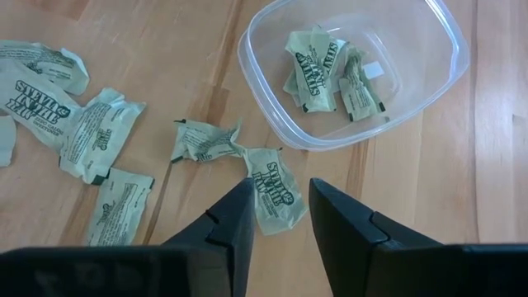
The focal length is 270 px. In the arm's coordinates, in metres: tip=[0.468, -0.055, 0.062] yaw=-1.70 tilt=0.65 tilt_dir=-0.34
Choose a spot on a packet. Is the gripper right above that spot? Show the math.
Packet: pixel (276, 194)
Spot straight below the gripper: (263, 204)
Gap right in the image ≈ 0.009 m
Gap up in the image ≈ 0.006 m
Image right, in the arm's axes = (cos(yaw), sin(yaw)) = (cos(-1.70), sin(-1.70)) = (-0.129, -0.992)
Image up, in the arm's axes = (-sin(yaw), cos(yaw)) = (0.992, -0.129)
Move = gap right × image right + gap up × image up = 0.009 × (-0.129, -0.992) + 0.006 × (0.992, -0.129) = (0.005, -0.010) m
Target = tip + move = (0.468, -0.055) + (0.005, -0.010) = (0.473, -0.065) m
Distance to move = √(0.005² + (-0.010)²) = 0.011 m
Lined up (within 0.02 m)? 0.011 < 0.02, so yes
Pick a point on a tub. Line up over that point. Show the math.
Tub: pixel (355, 70)
Spot straight below the gripper: (263, 204)
Gap right in the image ≈ 0.067 m
Gap up in the image ≈ 0.095 m
Image right, in the arm's axes = (cos(yaw), sin(yaw)) = (cos(-1.70), sin(-1.70)) = (-0.129, -0.992)
Image up, in the arm's axes = (-sin(yaw), cos(yaw)) = (0.992, -0.129)
Move = gap right × image right + gap up × image up = 0.067 × (-0.129, -0.992) + 0.095 × (0.992, -0.129) = (0.086, -0.079) m
Target = tip + move = (0.468, -0.055) + (0.086, -0.079) = (0.554, -0.134) m
Distance to move = √(0.086² + (-0.079)²) = 0.117 m
Lined up before moving (within 0.02 m)? 0.117 ≥ 0.02, so no
